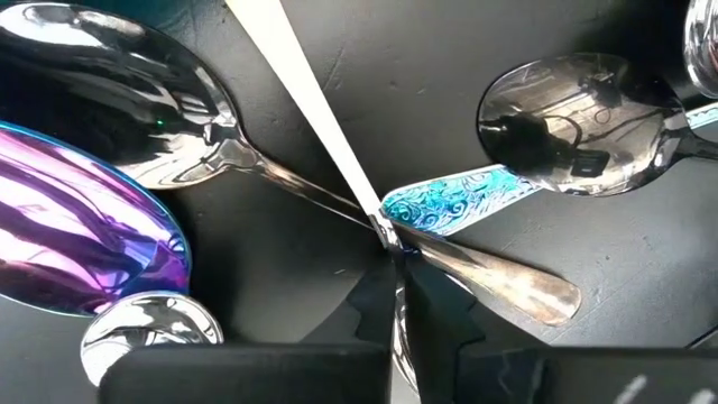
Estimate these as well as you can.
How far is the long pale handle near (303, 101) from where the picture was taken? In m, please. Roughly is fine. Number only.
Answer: 0.10
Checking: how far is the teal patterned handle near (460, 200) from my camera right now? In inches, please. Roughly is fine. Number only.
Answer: 4
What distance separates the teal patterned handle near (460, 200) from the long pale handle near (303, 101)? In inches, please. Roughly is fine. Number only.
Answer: 2
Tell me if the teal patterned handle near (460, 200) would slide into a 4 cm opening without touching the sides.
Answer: Yes
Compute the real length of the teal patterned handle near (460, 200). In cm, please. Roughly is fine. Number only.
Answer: 5
